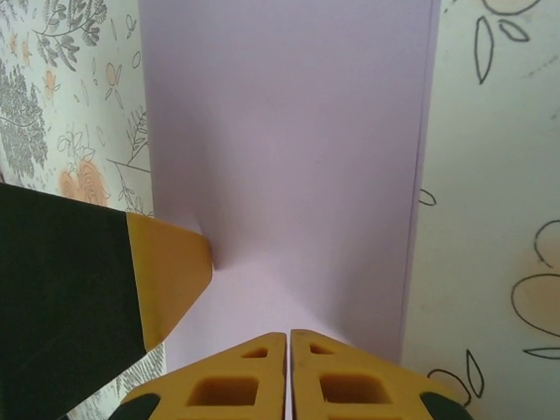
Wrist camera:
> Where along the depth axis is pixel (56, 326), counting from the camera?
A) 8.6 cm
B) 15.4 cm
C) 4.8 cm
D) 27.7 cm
A
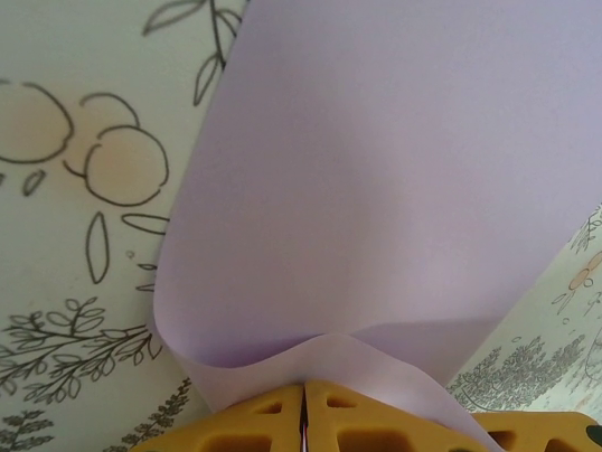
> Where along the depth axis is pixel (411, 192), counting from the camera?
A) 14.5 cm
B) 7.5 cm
B
